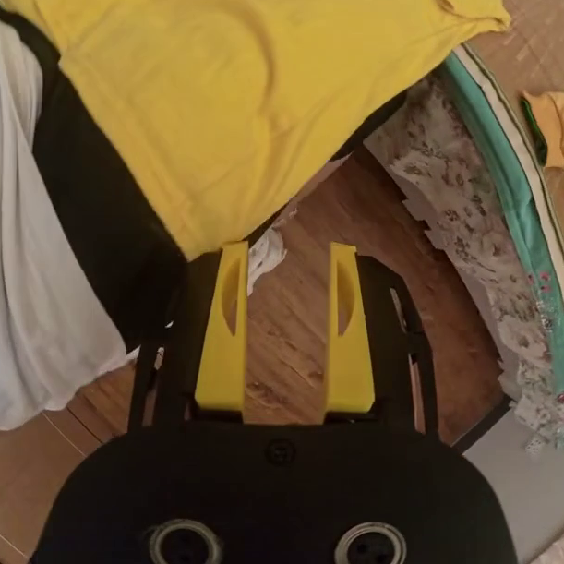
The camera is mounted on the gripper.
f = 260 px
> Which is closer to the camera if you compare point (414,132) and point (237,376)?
point (237,376)
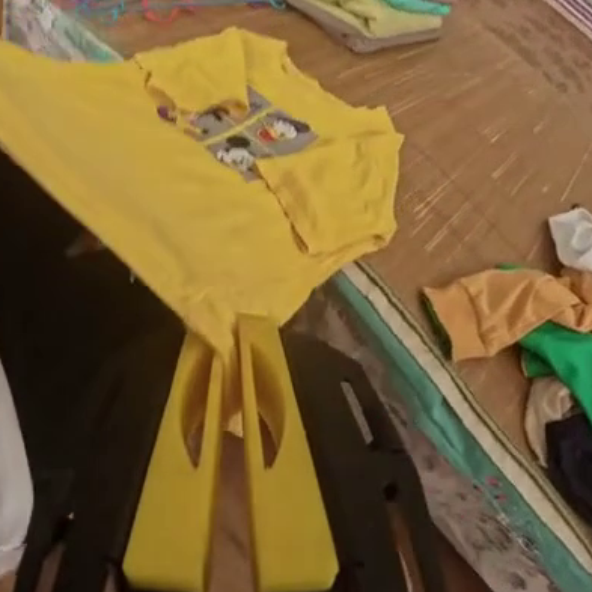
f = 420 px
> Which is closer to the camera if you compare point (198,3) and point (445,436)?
point (445,436)
